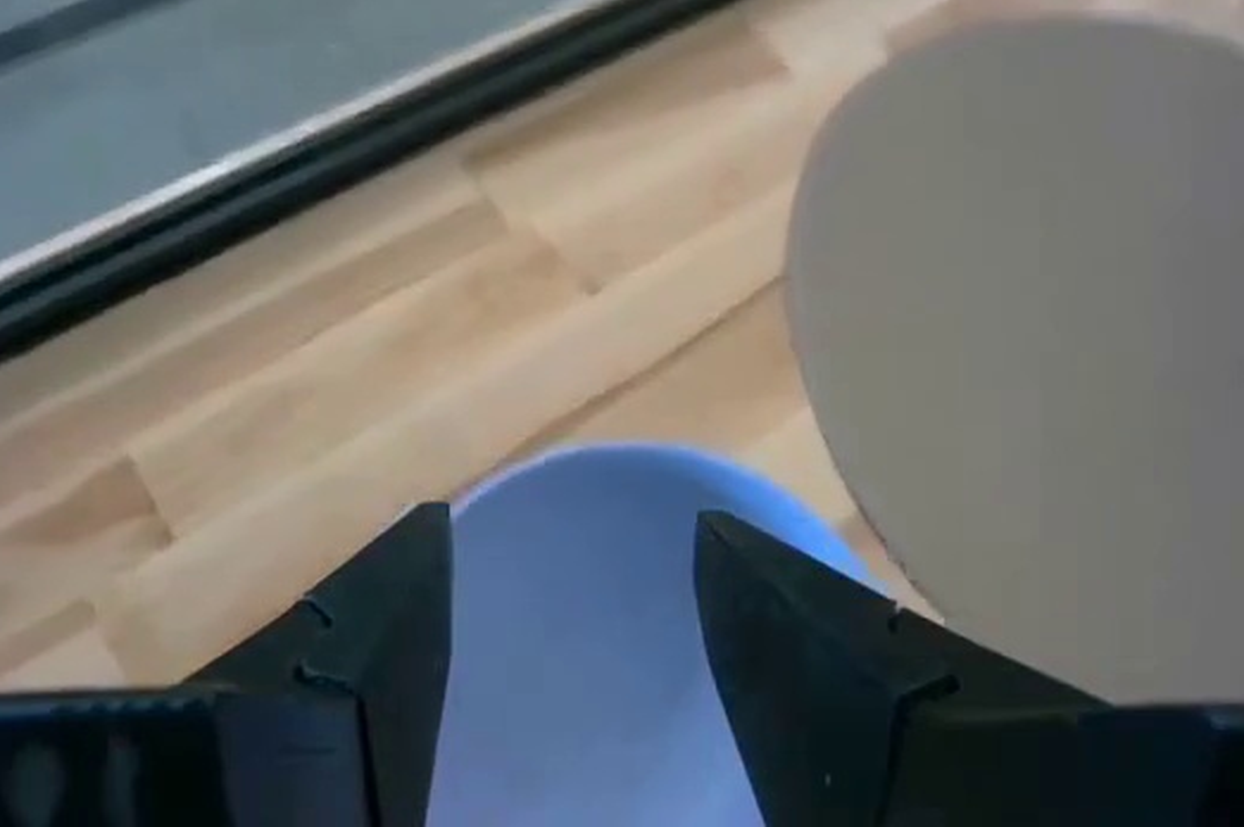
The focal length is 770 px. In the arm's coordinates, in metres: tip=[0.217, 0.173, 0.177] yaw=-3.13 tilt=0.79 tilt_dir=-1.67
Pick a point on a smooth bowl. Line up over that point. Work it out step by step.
Smooth bowl: at (576, 614)
Going straight down, the gripper lands at: (496, 661)
Error right in the picture ≈ 0.025 m
Error up in the picture ≈ 0.015 m
Picture right, in the arm's axes = (cos(yaw), sin(yaw)) = (cos(-3.13), sin(-3.13)) = (-1.000, -0.012)
Picture up, in the arm's axes = (-sin(yaw), cos(yaw)) = (0.012, -1.000)
Move = error right · picture right + error up · picture up = 0.025 · (-1.000, -0.012) + 0.015 · (0.012, -1.000) = (-0.025, -0.015) m
New position = tip + move = (0.217, 0.173) + (-0.025, -0.015) = (0.192, 0.158) m
Distance to move = √((-0.025)² + (-0.015)²) = 0.029 m
Lined up before moving (within 0.02 m)? 0.029 ≥ 0.02, so no
